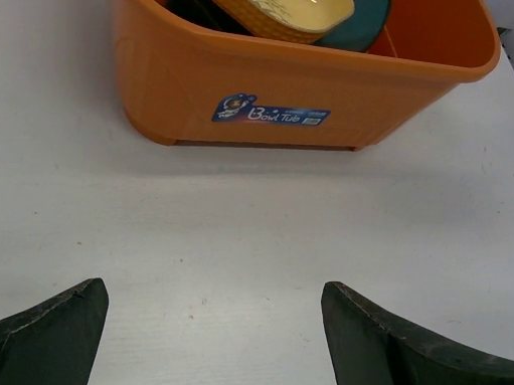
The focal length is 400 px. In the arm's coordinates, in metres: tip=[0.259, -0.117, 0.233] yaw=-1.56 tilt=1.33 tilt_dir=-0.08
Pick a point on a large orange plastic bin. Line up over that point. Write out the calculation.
Large orange plastic bin: at (179, 69)
Going straight down, the gripper lands at: (134, 363)
Offset right in the image ~ -0.004 m
Offset up in the image ~ 0.200 m
Image right, in the arm's axes = (cos(yaw), sin(yaw)) = (cos(-1.56), sin(-1.56)) = (0.011, -1.000)
Image up, in the arm's axes = (-sin(yaw), cos(yaw)) = (1.000, 0.011)
Move = offset right * image right + offset up * image up = -0.004 * (0.011, -1.000) + 0.200 * (1.000, 0.011) = (0.200, 0.006) m
Target = tip + move = (0.259, -0.117) + (0.200, 0.006) = (0.459, -0.111) m
Length of the move = sqrt(0.200**2 + 0.006**2) = 0.200 m
Lined up before the move (within 0.02 m)? 0.200 >= 0.02, so no
